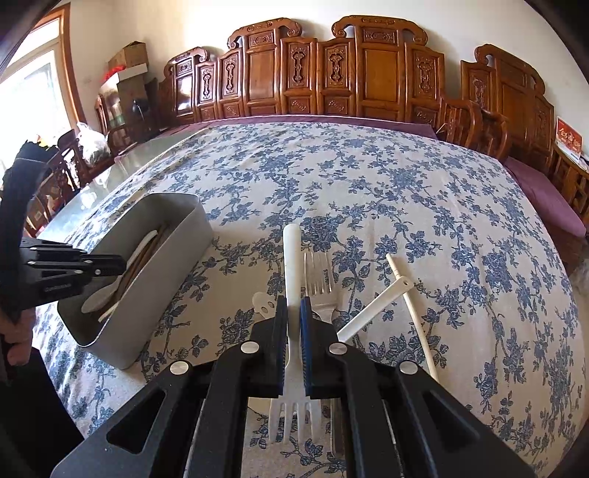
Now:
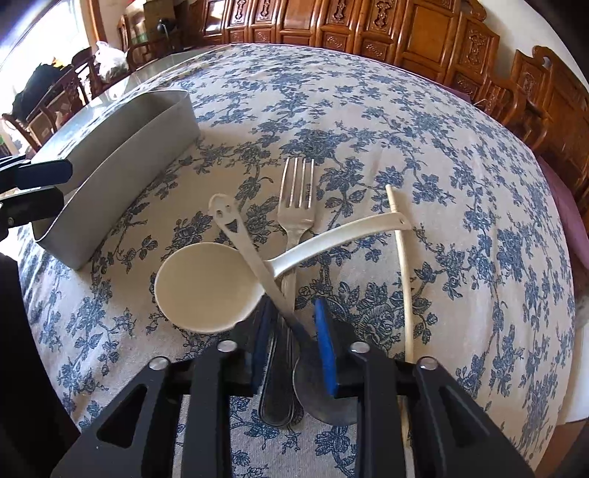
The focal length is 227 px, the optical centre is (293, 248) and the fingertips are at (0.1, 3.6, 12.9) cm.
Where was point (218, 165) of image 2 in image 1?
[242, 265]
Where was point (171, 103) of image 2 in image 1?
[182, 207]
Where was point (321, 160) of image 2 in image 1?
[328, 245]
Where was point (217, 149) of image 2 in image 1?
[235, 248]
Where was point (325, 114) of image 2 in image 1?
[318, 197]
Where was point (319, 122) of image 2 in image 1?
[316, 207]
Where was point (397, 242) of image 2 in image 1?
[406, 301]
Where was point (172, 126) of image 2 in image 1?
[192, 232]
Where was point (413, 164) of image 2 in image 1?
[402, 227]
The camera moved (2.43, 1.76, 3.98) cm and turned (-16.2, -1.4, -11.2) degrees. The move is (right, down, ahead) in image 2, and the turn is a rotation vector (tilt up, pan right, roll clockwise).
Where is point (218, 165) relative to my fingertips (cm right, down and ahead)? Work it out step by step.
Same point in image 1: (242, 265)
Lens distortion: too large to triangulate
Depth by eye ≈ 19.0 cm
Right of the camera ≈ -6.8 cm
Down from the camera ≈ -7.6 cm
From the fingertips = (right, down, depth) - fingertips = (-6.8, -7.6, 19.0) - (0.1, 3.6, 12.9) = (-6.9, -11.2, 6.1) cm
Would the fingertips close on that exact spot? no
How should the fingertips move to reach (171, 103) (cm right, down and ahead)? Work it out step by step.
Same point in image 1: (182, 207)
Lens distortion: too large to triangulate
Depth by eye ≈ 19.9 cm
Right of the camera ≈ -14.4 cm
Down from the camera ≈ -17.1 cm
From the fingertips = (right, down, depth) - fingertips = (-14.4, -17.1, 19.9) - (0.1, 3.6, 12.9) = (-14.5, -20.7, 7.0) cm
Would the fingertips close on that exact spot? no
